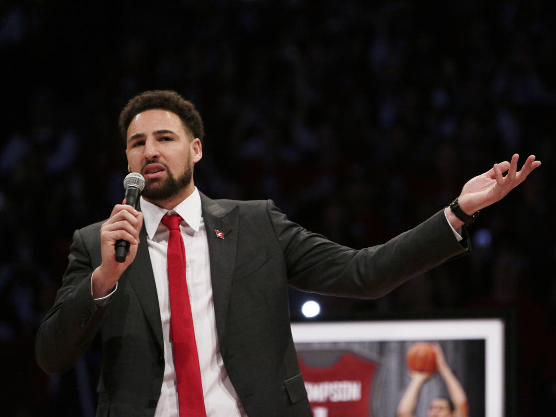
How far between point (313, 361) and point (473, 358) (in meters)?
0.68

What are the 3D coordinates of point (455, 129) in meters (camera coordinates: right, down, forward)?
(1.48, -0.66, 12.81)

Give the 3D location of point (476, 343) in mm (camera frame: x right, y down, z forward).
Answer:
(797, 543, 6155)

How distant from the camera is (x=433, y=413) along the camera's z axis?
6.09 metres

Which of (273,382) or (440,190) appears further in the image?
(440,190)

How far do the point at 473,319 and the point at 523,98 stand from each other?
24.7ft

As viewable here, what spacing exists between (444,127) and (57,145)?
3405 mm

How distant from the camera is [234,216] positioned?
5.03 m

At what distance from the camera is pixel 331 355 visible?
6.37 meters

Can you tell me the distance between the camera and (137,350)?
14.5 feet

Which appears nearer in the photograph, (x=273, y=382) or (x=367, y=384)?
(x=273, y=382)

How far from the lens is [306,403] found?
15.1 feet

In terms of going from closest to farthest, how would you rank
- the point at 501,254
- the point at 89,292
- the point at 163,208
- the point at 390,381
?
the point at 89,292, the point at 163,208, the point at 390,381, the point at 501,254

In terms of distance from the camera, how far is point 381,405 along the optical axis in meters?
6.20

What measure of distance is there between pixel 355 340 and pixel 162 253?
5.72 feet

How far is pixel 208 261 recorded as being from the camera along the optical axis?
4778mm

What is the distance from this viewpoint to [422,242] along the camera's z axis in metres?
4.39

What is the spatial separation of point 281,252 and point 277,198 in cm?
737

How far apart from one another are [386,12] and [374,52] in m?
0.98

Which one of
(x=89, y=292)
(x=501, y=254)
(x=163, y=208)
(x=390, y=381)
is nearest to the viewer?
(x=89, y=292)

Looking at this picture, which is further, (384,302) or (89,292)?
(384,302)

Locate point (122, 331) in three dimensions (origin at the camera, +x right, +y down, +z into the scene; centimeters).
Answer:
(-45, 36, 447)

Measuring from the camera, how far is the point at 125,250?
158 inches
